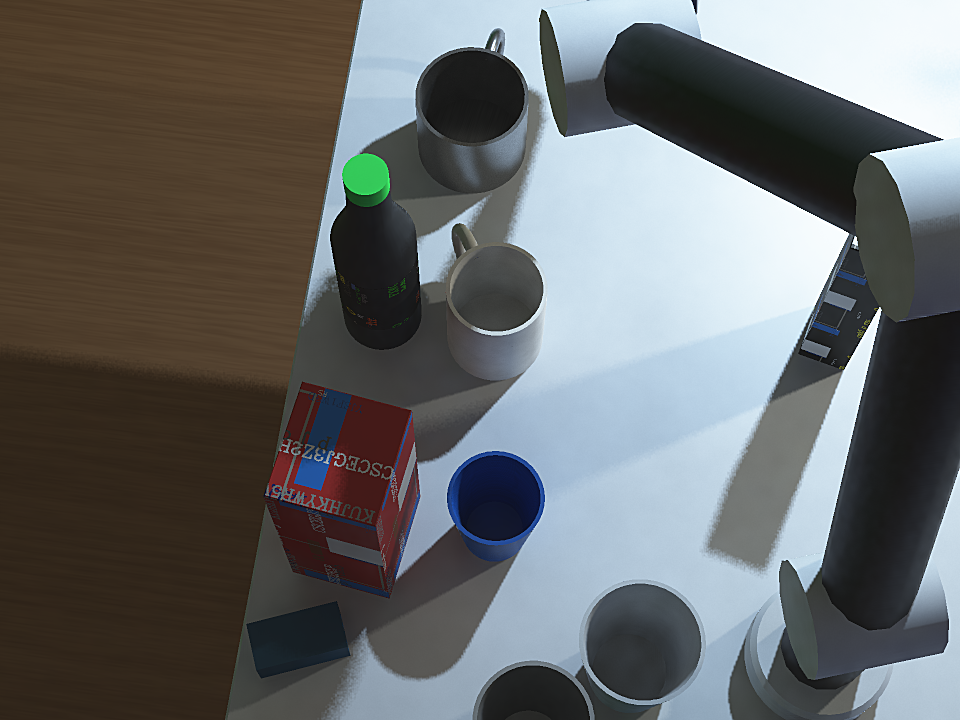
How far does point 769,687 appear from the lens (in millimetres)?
1178

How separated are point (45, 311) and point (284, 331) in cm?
32.2

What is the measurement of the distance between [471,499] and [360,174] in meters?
0.268

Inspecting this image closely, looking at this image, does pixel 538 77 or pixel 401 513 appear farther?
pixel 538 77

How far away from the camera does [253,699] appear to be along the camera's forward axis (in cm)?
120.7

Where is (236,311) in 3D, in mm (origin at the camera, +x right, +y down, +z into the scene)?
(-326, -65, 2287)

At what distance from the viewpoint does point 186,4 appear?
2.461 metres

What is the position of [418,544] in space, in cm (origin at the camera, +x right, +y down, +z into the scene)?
(-4.5, 13.5, 124.9)

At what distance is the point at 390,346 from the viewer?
1300 millimetres

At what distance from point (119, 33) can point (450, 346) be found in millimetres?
1332

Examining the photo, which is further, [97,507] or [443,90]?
[97,507]

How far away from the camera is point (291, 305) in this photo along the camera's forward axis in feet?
7.516

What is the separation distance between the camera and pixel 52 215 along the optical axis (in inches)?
92.05

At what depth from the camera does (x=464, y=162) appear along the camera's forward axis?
1.305 meters

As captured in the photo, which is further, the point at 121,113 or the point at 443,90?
the point at 121,113

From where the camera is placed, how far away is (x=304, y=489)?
1.065 metres

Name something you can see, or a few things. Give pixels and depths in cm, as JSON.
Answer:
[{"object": "cup", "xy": [641, 645], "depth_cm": 121.9}]

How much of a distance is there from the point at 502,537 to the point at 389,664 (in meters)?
0.123
